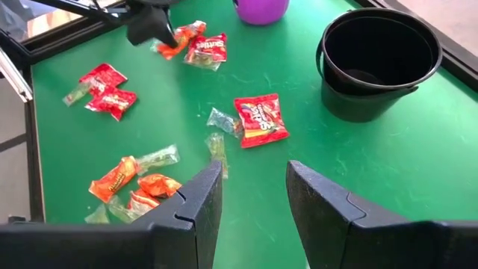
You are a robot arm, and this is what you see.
The remaining forward travel before the fingers are even with the red packet seen at (x=258, y=108) is 31.3 cm.
